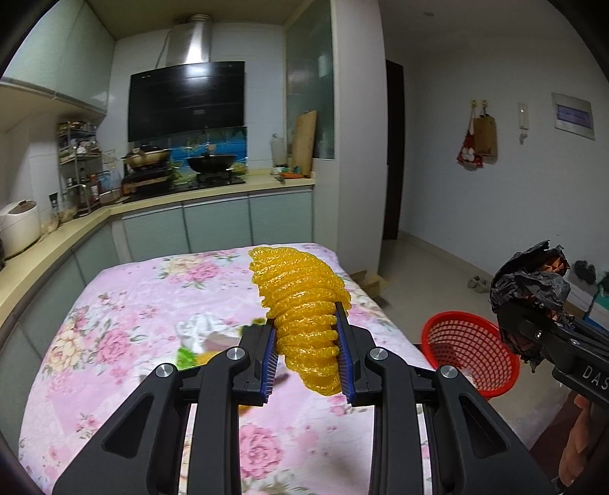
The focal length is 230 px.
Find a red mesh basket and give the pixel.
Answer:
(468,342)

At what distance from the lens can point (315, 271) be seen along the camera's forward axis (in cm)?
10.9

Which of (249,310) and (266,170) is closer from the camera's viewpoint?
(249,310)

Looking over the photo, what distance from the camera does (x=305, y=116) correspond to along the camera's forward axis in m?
1.25

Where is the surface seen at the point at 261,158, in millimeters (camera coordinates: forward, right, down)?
(1680, -330, -720)

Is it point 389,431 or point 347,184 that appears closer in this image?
point 389,431

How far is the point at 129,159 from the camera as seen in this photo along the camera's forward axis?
3.337 ft

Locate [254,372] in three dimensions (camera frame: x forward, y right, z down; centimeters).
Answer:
(7.0, -1.7, 4.0)

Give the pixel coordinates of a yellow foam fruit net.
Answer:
(300,300)

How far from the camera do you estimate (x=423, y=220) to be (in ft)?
7.38

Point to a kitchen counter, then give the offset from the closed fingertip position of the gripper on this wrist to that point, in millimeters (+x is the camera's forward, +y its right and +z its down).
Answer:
[212,190], offset (1001, -476, -362)

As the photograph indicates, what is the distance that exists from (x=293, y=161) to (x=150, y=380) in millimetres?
1535

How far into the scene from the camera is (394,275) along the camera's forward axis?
5.990 feet

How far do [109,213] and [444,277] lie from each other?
241.0cm

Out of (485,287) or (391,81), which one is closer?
(485,287)

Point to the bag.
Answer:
[529,289]

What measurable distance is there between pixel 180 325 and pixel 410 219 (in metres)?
2.55

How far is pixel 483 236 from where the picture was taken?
5.259ft

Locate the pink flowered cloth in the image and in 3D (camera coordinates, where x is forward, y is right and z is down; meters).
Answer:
(126,342), at (0.286, -0.296, 0.149)

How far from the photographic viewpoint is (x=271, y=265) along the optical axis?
0.350 ft

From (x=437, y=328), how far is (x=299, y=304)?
40.0 centimetres

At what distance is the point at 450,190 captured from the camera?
1.84 metres
